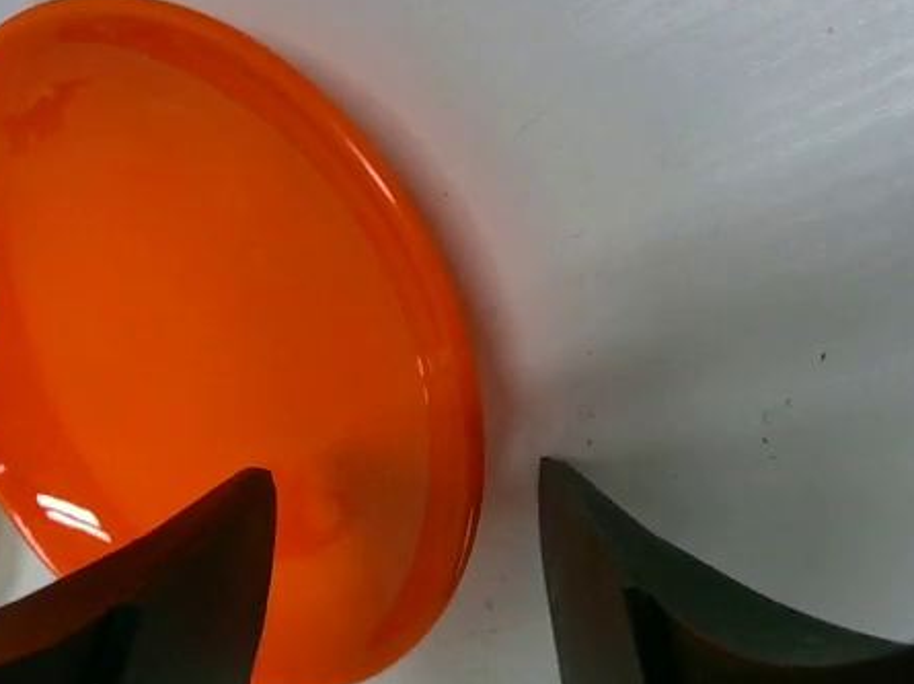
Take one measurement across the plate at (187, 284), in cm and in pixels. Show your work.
Actual span ≈ 14.7 cm
Opposite edges: (32, 9), (366, 677)
Span in pixels = sqrt((366 - 32)^2 + (677 - 9)^2) = 747 px
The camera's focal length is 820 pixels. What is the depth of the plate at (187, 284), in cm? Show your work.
Depth = focal length * actual span / span in pixels = 820 * 14.7 / 747 = 16.1 cm
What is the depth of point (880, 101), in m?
0.106
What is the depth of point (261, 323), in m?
0.168
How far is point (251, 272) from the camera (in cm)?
16.4
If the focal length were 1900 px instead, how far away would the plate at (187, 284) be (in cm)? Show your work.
Depth = focal length * actual span / span in pixels = 1900 * 14.7 / 747 = 37.4 cm
